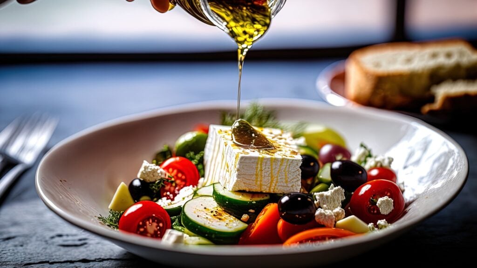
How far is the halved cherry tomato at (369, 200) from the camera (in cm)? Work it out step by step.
Opposite edges: (348, 204), (405, 204)
Physical size ≈ 3.4 cm
Size in the image = 405 − 348 = 57 px
Focal length ≈ 870 px
Depth = focal length × physical size / size in the image = 870 × 3.4 / 57 = 51.9 cm
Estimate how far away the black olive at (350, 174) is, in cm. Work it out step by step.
Opposite edges: (330, 176), (367, 176)
Physical size ≈ 2.3 cm
Size in the image = 367 − 330 = 37 px
Depth = focal length × physical size / size in the image = 870 × 2.3 / 37 = 54.1 cm
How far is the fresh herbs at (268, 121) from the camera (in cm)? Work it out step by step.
Opposite edges: (223, 112), (305, 126)
Physical size ≈ 6.3 cm
Size in the image = √((305 − 223)² + (126 − 112)²) = 83 px
Depth = focal length × physical size / size in the image = 870 × 6.3 / 83 = 66.0 cm
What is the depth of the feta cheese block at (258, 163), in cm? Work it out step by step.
Opposite edges: (204, 155), (301, 162)
Physical size ≈ 6.0 cm
Size in the image = √((301 − 204)² + (162 − 155)²) = 97 px
Depth = focal length × physical size / size in the image = 870 × 6.0 / 97 = 53.8 cm
